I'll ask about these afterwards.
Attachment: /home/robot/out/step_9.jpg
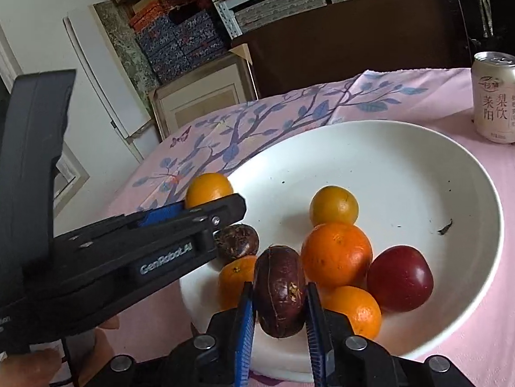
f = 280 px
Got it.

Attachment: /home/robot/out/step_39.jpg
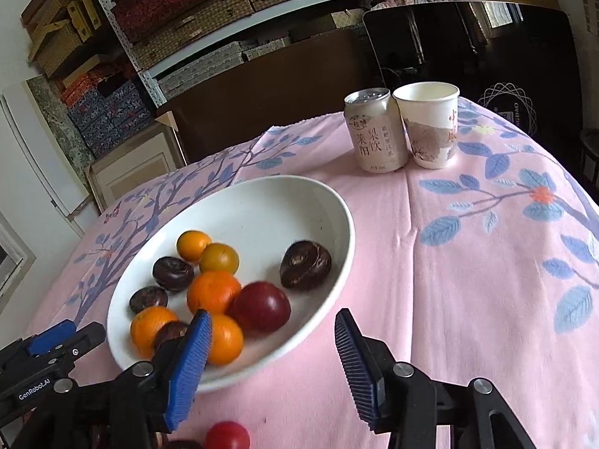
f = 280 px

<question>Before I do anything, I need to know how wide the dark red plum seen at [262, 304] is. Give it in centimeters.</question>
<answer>approx. 3.8 cm</answer>
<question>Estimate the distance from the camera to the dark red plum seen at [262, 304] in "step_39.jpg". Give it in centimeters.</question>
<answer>approx. 18.3 cm</answer>
